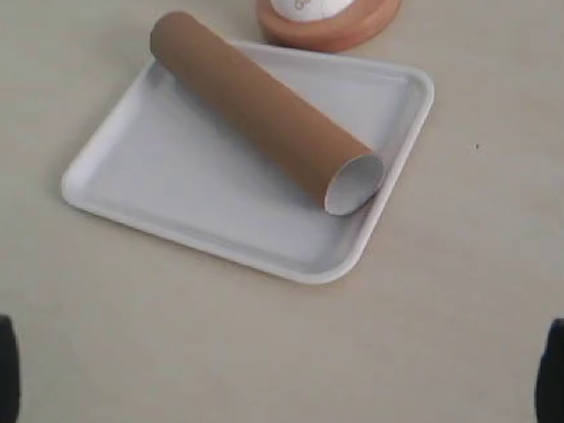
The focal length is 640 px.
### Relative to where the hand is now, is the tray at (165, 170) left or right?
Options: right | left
left

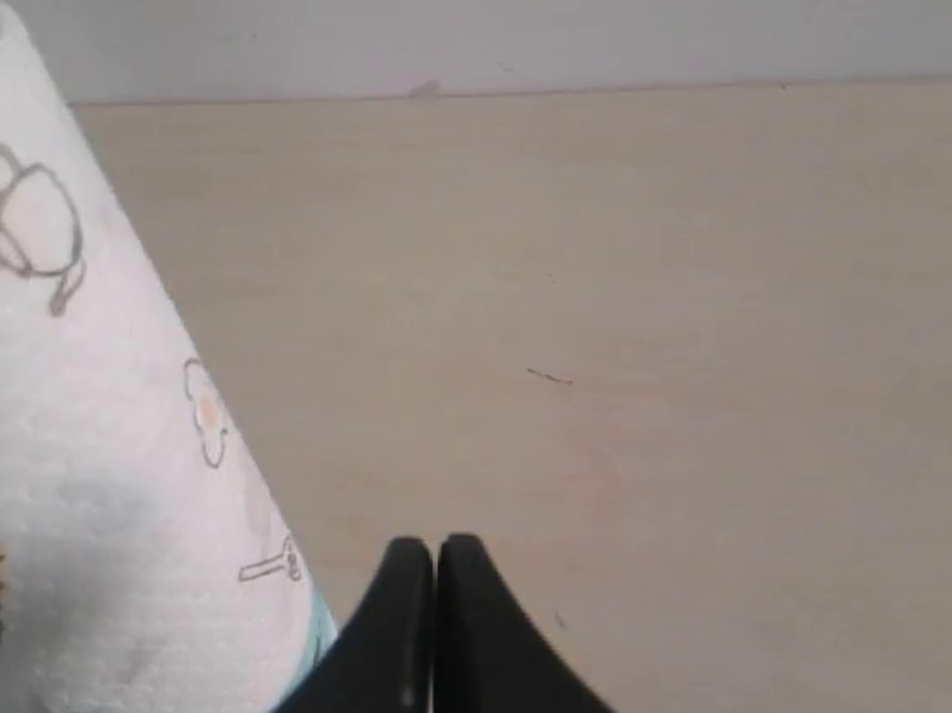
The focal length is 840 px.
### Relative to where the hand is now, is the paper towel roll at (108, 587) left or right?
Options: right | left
left

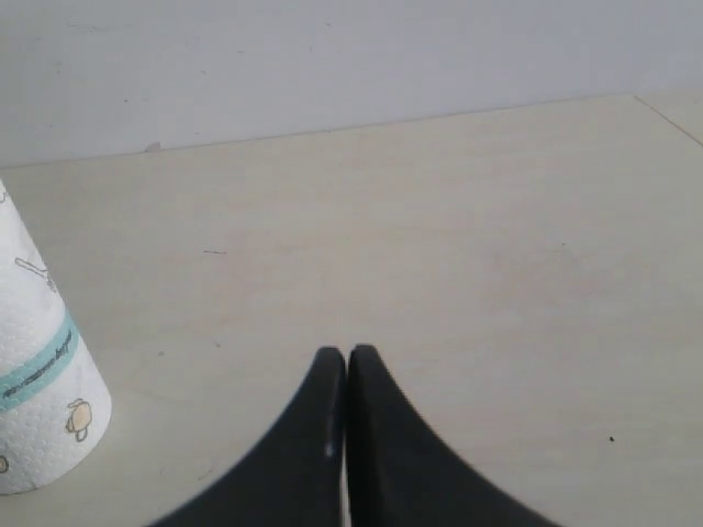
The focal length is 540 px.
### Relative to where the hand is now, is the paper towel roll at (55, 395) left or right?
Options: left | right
left

